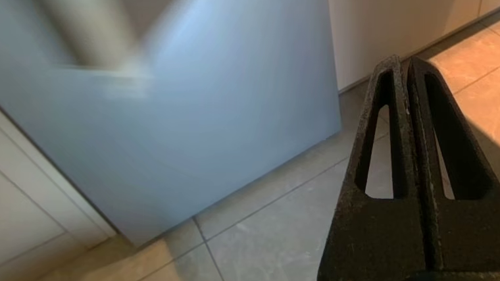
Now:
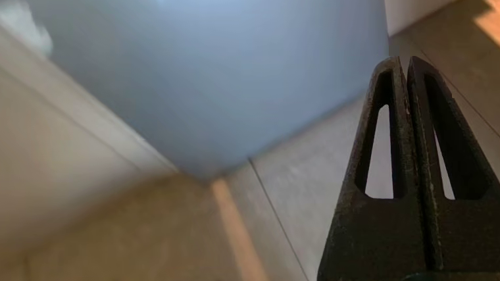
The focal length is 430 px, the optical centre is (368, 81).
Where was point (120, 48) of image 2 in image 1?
[65, 83]
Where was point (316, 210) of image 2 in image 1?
[265, 268]
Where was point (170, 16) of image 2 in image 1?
[121, 52]
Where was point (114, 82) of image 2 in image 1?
[53, 121]
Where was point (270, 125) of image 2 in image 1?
[218, 178]
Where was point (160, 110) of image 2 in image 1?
[101, 156]
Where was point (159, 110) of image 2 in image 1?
[99, 155]
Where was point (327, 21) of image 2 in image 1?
[278, 68]
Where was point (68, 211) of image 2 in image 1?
out of view
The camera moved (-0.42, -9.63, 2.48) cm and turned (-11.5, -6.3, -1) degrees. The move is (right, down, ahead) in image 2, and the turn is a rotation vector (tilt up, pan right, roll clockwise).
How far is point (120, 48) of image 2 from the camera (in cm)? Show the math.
Same point in image 1: (65, 83)
Lens distortion: small
Corrected for the turn = (65, 83) rotated by (11.5, 6.3, 1) degrees = (127, -6)
Disparity in y = -6 - 48 = -54 px
Pixels from centre = -6 - 81 = -87 px
Depth = (focal length × move down - pixels from centre × move ahead) / disparity = (430 × (-9.63) - (-87) × 2.48) / (-54) = (-4140.9 - (-215.76)) / (-54) = -3925.14 / (-54) = 72.7 cm
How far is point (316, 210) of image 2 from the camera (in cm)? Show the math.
Same point in image 1: (265, 268)
Lens distortion: small
Corrected for the turn = (265, 268) rotated by (11.5, 6.3, 1) degrees = (317, 169)
Disparity in y = 169 - 210 = -41 px
Pixels from centre = 169 - 81 = 88 px
Depth = (focal length × move down - pixels from centre × move ahead) / disparity = (430 × (-9.63) - 88 × 2.48) / (-41) = (-4140.9 - 218.24) / (-41) = -4359.14 / (-41) = 106.3 cm
